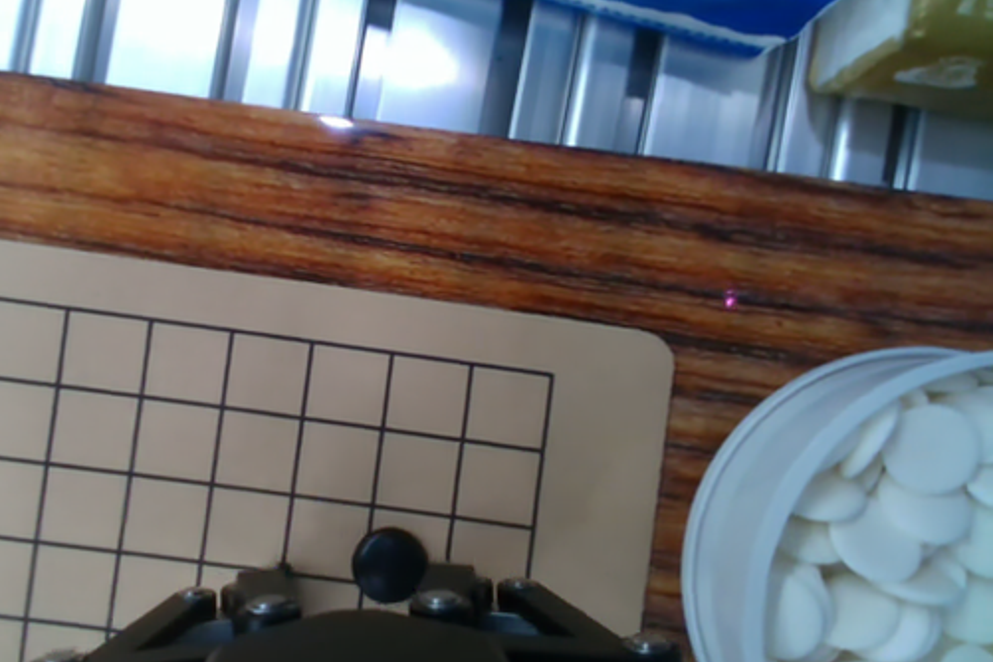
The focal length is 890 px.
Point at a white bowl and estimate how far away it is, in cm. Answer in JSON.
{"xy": [807, 419], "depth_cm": 22.6}
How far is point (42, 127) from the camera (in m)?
0.257
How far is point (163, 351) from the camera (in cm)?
25.7
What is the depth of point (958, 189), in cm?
26.5
